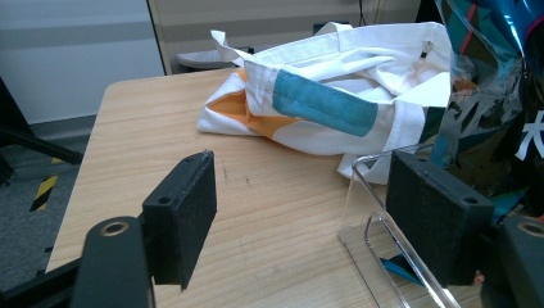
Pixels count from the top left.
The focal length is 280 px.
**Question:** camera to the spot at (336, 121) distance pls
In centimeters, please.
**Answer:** About 23.9 centimeters from the camera.

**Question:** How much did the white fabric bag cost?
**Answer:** Can't tell from the photo.

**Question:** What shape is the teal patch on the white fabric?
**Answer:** Roughly a long rectangle.

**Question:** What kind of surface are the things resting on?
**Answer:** They are on a table with a light wood-look top.

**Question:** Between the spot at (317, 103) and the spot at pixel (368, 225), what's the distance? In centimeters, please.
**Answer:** Somewhere around 11.3 centimeters.

